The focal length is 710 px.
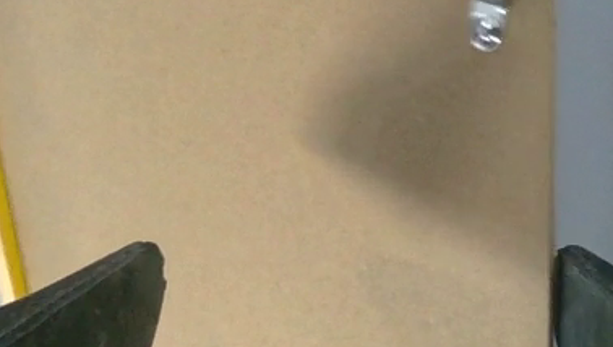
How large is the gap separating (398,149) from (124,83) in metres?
0.126

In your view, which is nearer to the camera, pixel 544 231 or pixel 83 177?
pixel 544 231

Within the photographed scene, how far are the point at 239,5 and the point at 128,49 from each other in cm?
6.2

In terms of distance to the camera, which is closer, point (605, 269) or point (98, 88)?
point (605, 269)

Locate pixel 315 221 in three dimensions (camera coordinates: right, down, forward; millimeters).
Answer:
(4, 16, 239)

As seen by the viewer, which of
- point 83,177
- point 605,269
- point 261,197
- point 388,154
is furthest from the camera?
point 83,177

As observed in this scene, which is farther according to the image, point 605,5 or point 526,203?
point 526,203

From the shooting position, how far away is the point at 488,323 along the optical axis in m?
0.208

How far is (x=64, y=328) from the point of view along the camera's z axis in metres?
0.108

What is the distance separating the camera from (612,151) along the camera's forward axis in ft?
0.576

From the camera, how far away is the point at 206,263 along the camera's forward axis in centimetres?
28.0

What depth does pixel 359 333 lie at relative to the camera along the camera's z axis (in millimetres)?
240

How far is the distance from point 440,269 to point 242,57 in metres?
0.097

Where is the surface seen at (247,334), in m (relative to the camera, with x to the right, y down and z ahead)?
(-0.022, 0.062, 0.277)

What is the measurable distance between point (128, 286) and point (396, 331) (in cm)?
11.8

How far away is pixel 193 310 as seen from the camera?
0.960 ft

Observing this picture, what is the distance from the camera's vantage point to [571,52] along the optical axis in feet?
0.576

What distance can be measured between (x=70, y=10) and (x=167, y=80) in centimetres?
6.0

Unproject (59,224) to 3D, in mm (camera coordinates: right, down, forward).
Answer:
(-114, 24, 342)

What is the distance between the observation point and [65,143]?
32.1 cm

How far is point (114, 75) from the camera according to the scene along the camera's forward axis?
28.7cm

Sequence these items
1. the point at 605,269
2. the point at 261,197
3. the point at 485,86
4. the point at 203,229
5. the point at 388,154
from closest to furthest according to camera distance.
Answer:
the point at 605,269
the point at 485,86
the point at 388,154
the point at 261,197
the point at 203,229

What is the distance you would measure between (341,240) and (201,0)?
3.75 inches
